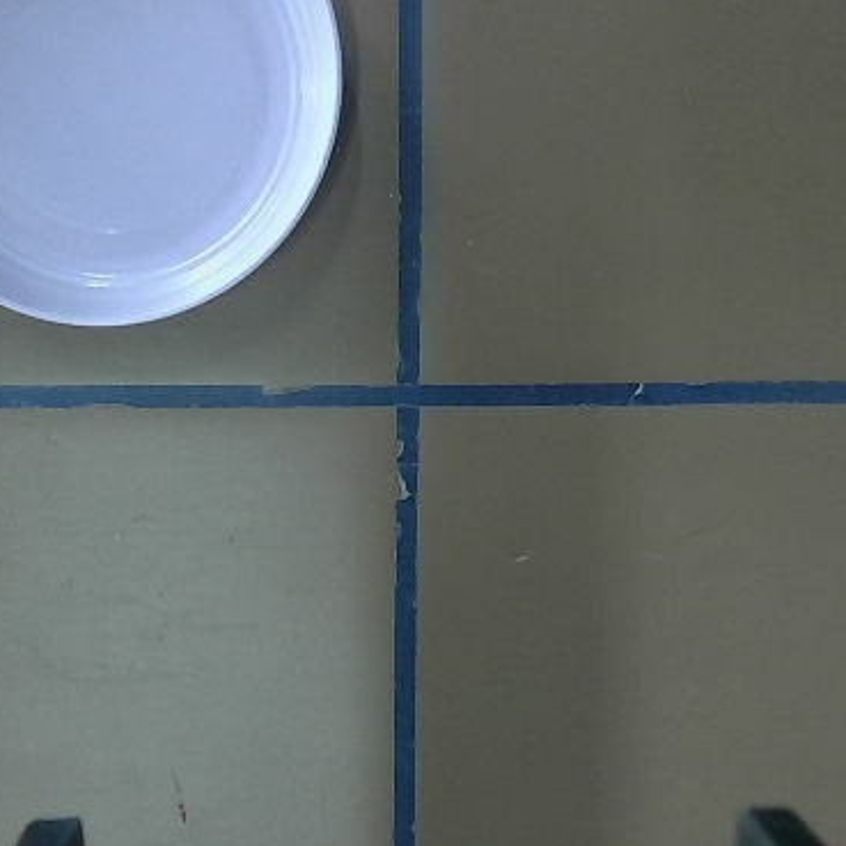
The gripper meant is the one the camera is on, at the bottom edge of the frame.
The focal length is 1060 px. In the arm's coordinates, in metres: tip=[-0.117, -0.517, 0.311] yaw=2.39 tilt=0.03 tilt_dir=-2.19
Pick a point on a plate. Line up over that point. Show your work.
Plate: pixel (97, 85)
Where the gripper would land: (357, 528)
Gap right in the picture ≈ -0.108 m
Gap up in the picture ≈ 0.195 m
Picture right, in the arm's axes = (cos(yaw), sin(yaw)) = (cos(2.39), sin(2.39)) = (-0.731, 0.683)
Picture up, in the arm's axes = (-sin(yaw), cos(yaw)) = (-0.683, -0.731)
Move = gap right · picture right + gap up · picture up = -0.108 · (-0.731, 0.683) + 0.195 · (-0.683, -0.731) = (-0.054, -0.216) m
Target = tip + move = (-0.117, -0.517) + (-0.054, -0.216) = (-0.171, -0.733) m
Length of the move = √((-0.054)² + (-0.216)²) = 0.223 m
Lined up already (within 0.02 m)? 0.223 ≥ 0.02, so no
